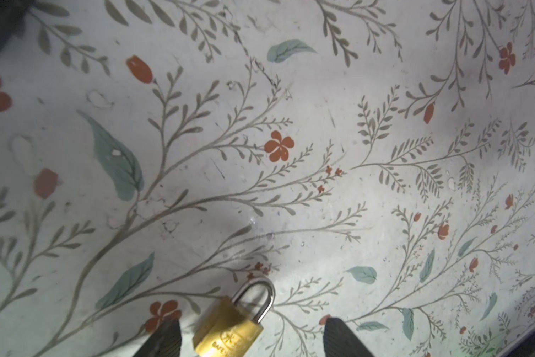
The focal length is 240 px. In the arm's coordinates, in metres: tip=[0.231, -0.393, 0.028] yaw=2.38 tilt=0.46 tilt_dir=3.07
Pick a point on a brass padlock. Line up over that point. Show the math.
Brass padlock: at (228, 332)
Where the gripper would land: (238, 309)
Error right in the picture ≈ -0.005 m
Error up in the picture ≈ -0.009 m
Picture right, in the arm's axes = (cos(yaw), sin(yaw)) = (cos(2.38), sin(2.38)) = (-0.724, 0.690)
Picture up, in the arm's axes = (-sin(yaw), cos(yaw)) = (-0.690, -0.724)
Move = error right × picture right + error up × picture up = -0.005 × (-0.724, 0.690) + (-0.009) × (-0.690, -0.724) = (0.010, 0.003) m
New position = tip + move = (0.231, -0.393) + (0.010, 0.003) = (0.241, -0.390) m
Length of the move = √(0.010² + 0.003²) = 0.010 m
Lined up before moving (within 0.02 m)? 0.010 < 0.02, so yes
